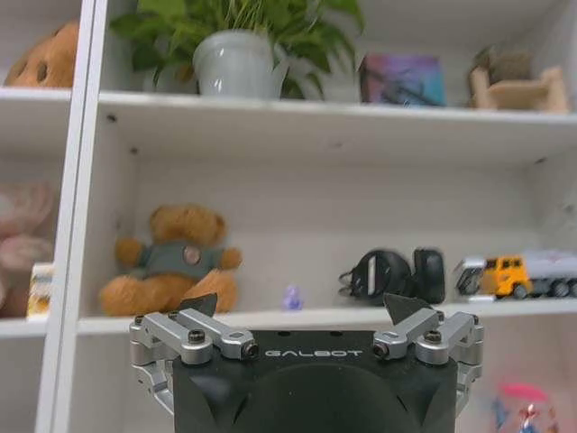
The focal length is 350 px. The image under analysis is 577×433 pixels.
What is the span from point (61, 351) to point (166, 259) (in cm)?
20.8

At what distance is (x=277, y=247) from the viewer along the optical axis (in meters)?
0.788

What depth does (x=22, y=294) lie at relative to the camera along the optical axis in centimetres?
61.7

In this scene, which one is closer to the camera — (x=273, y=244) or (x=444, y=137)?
(x=444, y=137)

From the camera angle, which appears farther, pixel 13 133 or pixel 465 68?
pixel 465 68

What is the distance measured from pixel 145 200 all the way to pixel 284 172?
31.4 cm

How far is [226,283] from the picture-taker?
1.881 ft

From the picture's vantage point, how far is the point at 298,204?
2.678ft

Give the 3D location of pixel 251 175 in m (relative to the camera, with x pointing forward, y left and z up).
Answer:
(0.813, 0.072, 0.097)

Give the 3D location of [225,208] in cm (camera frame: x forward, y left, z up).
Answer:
(78.9, 12.8, 1.9)

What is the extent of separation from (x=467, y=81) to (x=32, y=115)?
3.098 ft

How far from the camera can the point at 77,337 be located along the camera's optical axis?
48.2 cm

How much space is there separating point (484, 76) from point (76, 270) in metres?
0.874

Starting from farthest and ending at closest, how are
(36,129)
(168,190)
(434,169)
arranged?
(434,169) > (168,190) > (36,129)

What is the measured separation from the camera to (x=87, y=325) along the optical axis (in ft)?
1.581

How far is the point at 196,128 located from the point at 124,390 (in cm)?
52.1

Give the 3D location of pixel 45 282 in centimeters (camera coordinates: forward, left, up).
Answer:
(50.9, 34.5, -9.5)

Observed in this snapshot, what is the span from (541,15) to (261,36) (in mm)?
727

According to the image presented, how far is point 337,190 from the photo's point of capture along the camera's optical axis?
0.837 meters

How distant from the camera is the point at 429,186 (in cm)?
87.4

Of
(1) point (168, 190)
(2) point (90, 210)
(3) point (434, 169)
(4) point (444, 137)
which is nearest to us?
(2) point (90, 210)

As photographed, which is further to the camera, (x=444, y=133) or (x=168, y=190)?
(x=168, y=190)

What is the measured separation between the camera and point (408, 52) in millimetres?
938
